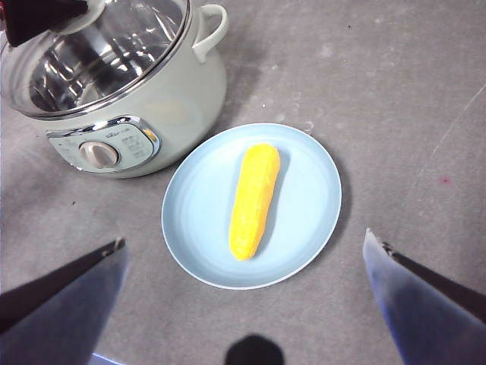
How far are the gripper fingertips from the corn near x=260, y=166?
~23.5 centimetres
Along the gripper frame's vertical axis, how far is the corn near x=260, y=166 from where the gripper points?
down 4.5 centimetres
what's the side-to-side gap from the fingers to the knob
left 16.2 centimetres
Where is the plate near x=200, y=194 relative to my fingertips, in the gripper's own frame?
left 5.7 centimetres, down 8.9 centimetres and forward 25.8 centimetres
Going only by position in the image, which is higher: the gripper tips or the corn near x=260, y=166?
the corn near x=260, y=166
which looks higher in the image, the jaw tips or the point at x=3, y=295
the jaw tips
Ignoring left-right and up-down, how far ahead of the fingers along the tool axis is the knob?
~24.3 centimetres
